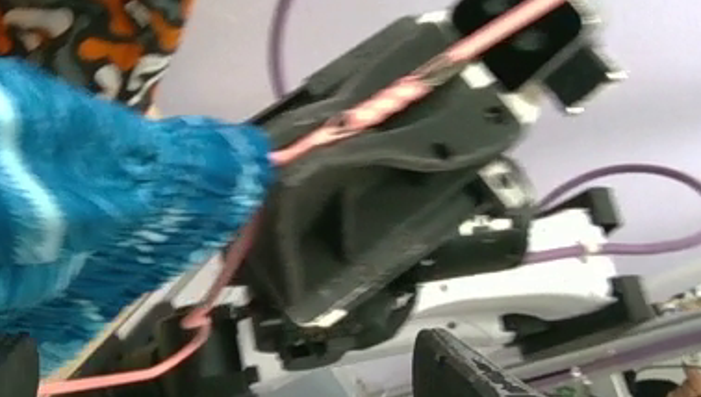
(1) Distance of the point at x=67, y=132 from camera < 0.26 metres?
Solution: Yes.
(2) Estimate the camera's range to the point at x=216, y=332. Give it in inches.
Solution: 22.8 inches.
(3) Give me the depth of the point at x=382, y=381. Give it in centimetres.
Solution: 95.4 centimetres.
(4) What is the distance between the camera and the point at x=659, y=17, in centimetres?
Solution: 74.6 centimetres.
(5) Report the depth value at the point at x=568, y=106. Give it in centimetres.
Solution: 30.5 centimetres.
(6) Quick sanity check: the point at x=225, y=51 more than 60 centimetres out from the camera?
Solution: Yes.
